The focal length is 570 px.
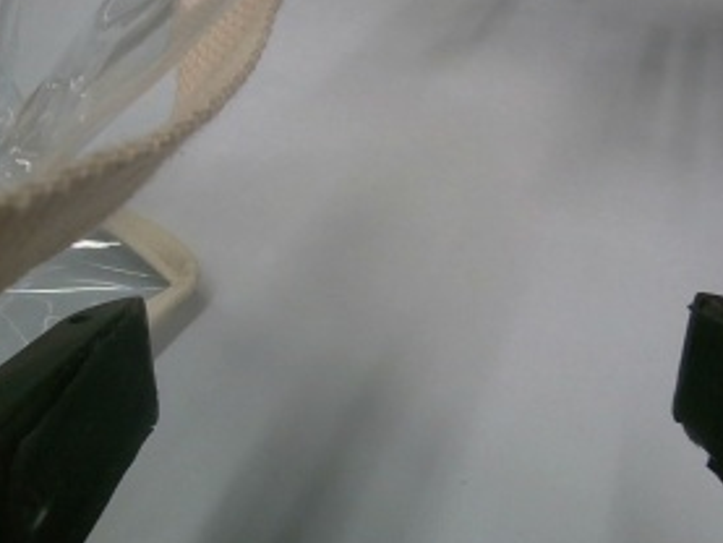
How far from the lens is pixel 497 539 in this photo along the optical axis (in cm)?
13.9

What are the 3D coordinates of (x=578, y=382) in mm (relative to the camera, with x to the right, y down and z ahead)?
(67, 34, 174)

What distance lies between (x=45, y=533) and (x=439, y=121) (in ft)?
0.74

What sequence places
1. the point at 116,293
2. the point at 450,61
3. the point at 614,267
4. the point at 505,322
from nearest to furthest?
the point at 116,293
the point at 505,322
the point at 614,267
the point at 450,61

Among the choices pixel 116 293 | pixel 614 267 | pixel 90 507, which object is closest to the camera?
pixel 90 507

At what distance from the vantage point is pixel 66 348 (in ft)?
0.23

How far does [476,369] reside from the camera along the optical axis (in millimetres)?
171

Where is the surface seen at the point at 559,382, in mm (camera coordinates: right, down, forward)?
(61, 34, 173)

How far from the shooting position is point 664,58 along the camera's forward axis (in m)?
0.33

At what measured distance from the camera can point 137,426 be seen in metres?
0.08

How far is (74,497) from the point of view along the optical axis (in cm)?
6.6

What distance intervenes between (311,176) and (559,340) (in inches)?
4.22

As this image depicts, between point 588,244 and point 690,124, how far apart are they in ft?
0.41

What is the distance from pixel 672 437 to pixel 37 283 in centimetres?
19.0

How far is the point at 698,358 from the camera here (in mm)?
82

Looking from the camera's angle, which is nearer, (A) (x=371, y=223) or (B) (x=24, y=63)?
(A) (x=371, y=223)

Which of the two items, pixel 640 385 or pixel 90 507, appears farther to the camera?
pixel 640 385

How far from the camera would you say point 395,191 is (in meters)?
0.22

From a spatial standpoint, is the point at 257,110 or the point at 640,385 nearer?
the point at 640,385

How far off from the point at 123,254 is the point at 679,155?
247 mm

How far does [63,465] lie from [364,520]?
90mm

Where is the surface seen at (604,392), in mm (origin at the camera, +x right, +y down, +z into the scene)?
(75, 37, 173)

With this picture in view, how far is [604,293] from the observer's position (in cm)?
20.1
